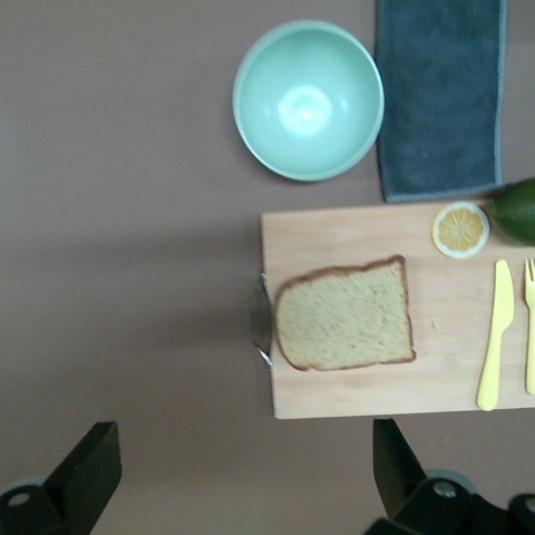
The physical width of the slice at (341, 317) comes out to 14 cm.
The distance from the cutting board at (449, 290) to the slice at (341, 317) is 12 cm.
Along the camera's viewing axis, the slice at (341, 317) is 46 cm out.
The cutting board at (449, 290) lies at roughly 46 cm from the camera.
